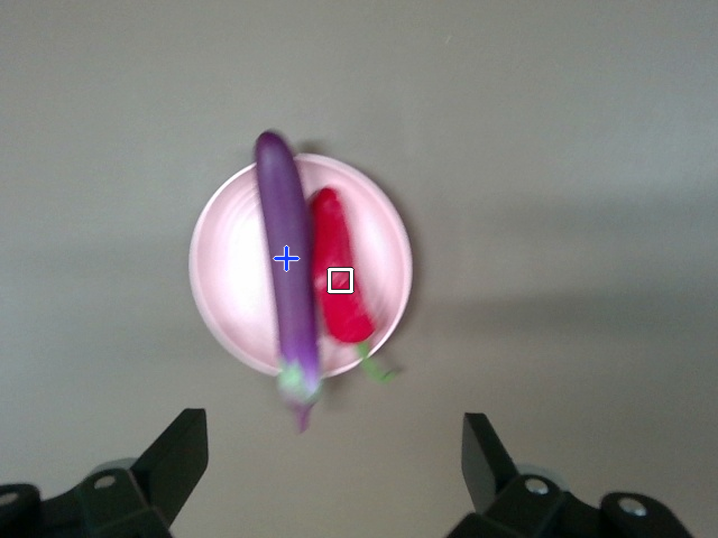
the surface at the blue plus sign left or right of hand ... Left
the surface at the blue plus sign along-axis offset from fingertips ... 7.4 inches
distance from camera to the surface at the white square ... 13.9 inches
